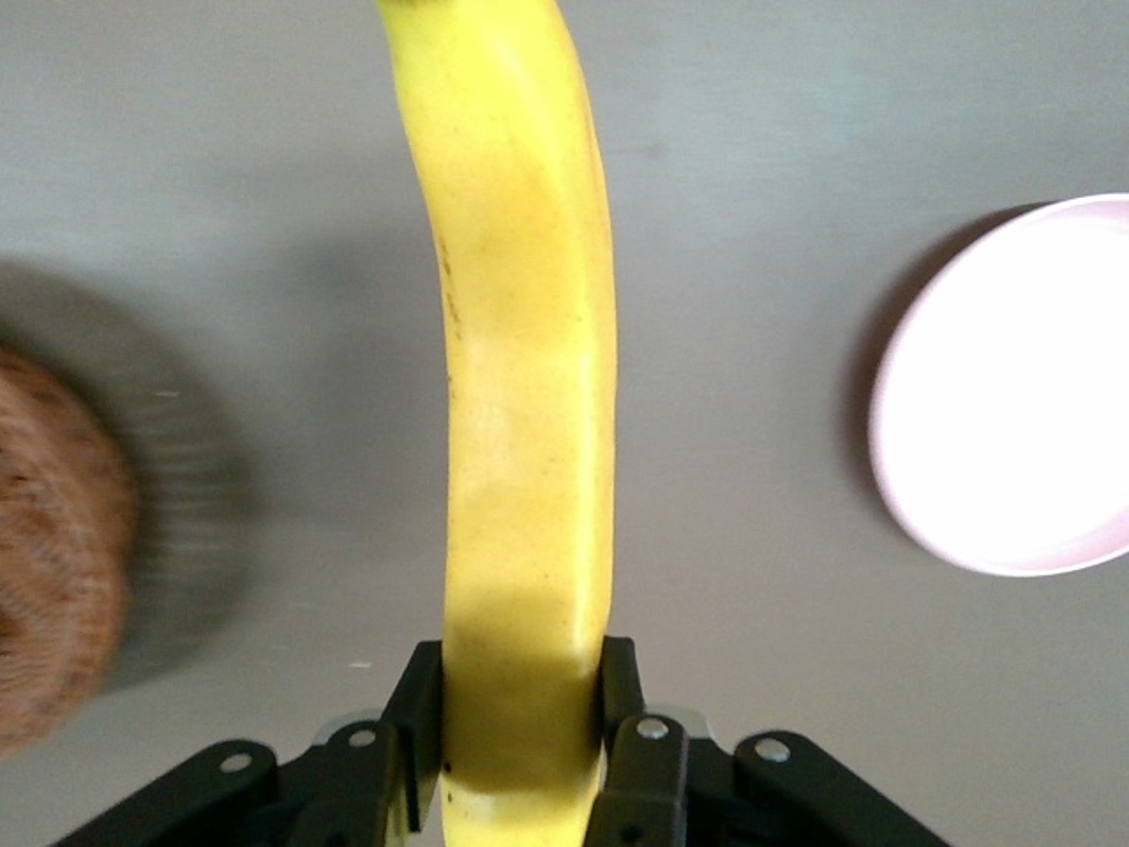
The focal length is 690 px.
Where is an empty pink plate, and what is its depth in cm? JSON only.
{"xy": [1024, 390], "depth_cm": 34.8}
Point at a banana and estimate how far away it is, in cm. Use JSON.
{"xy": [523, 353], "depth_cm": 12.9}
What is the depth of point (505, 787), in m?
0.134
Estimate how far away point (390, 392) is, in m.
0.349
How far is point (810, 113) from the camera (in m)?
0.315
